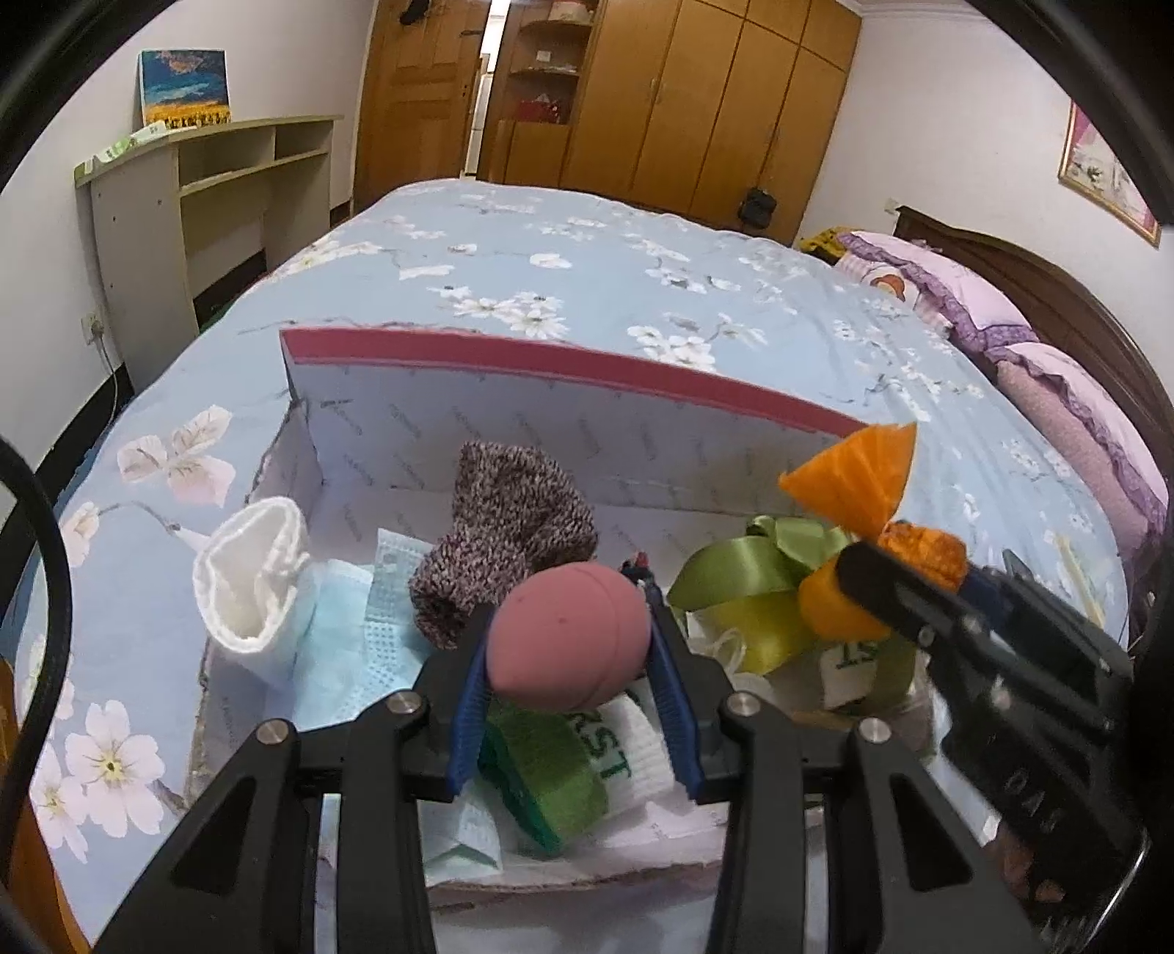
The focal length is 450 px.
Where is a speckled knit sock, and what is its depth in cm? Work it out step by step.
Position in the image: (507, 525)
Edge pixels: (412, 575), (567, 474)
Size in the image = sqrt((567 - 412)^2 + (575 - 474)^2) = 185 px
True size ≈ 6.0 cm
Distance = focal length * true size / size in the image = 450 * 6.0 / 185 = 14.6 cm
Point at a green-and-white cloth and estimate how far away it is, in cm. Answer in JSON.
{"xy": [580, 778], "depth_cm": 11.6}
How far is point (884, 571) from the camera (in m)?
0.11
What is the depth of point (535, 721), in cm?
12.7
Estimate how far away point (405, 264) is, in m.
0.43
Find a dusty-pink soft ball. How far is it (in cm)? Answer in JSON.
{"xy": [569, 635], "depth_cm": 9.3}
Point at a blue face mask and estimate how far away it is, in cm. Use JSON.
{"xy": [345, 632], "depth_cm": 13.1}
